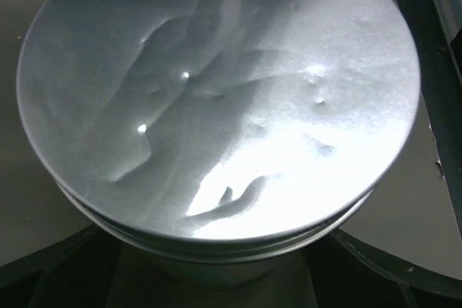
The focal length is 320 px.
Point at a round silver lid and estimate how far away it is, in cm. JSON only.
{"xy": [214, 113], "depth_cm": 6.9}
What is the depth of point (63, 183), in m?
0.07
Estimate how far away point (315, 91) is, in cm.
7.0
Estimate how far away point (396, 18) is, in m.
0.07
